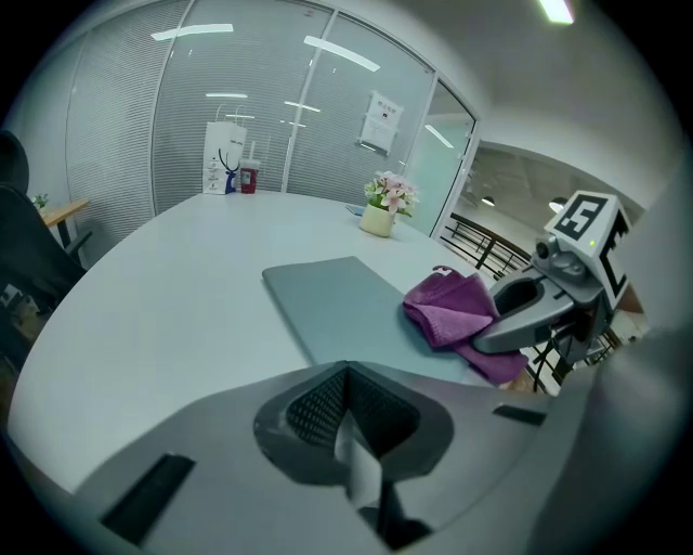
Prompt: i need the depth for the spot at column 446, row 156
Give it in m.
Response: Roughly 1.55 meters.

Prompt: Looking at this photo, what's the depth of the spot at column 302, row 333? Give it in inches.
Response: It's 5 inches away.

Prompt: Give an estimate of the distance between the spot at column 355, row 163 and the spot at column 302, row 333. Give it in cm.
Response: Estimated: 157 centimeters.

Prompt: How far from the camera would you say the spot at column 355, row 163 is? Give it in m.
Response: 1.26 meters.

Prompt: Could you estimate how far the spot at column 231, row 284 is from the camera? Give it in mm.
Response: It's about 163 millimeters away.

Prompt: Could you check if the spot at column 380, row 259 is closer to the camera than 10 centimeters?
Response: No

